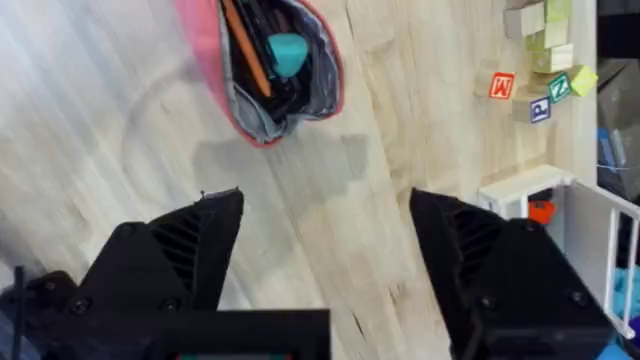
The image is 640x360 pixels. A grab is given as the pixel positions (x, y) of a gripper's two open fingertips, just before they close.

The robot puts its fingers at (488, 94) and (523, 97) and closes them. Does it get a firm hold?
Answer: No

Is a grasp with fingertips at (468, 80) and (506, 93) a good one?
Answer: Yes

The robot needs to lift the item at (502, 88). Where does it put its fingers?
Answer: [[481, 102], [492, 65]]

